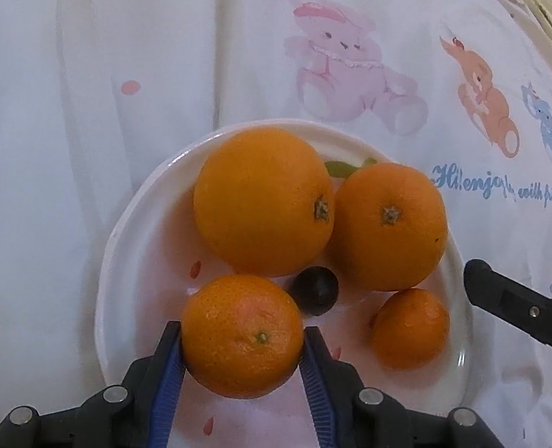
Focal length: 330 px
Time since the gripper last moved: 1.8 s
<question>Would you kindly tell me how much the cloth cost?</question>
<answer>Sorry, I can't tell its price from the photo.</answer>
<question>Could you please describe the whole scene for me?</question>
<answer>Several orange citrus fruits sit on a pale round plate, along with a small dark round item and something green partly hidden behind the fruit. The plate rests on a white cloth printed with faded cartoon animals. Dark gripper fingers reach in from the bottom, around one of the fruits.</answer>
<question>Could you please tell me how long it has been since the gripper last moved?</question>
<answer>1.8 s</answer>
<question>Which has the larger depth value, the largest orange at (x=261, y=200) or the smaller mandarin at (x=411, y=329)?</question>
<answer>the smaller mandarin</answer>
<question>Range to the printed white cloth at (x=28, y=150)? I need it in m.</question>
<answer>about 0.121 m</answer>
<question>Give me the range from the camera to the surface at (x=450, y=225). I need it in m.</question>
<answer>about 0.200 m</answer>
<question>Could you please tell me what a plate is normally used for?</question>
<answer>Serving or holding food.</answer>
<question>Does the camera see the surface at (x=214, y=53) from a shorter distance than the surface at (x=243, y=292)? Write 1 for yes and 0 for no.</question>
<answer>0</answer>
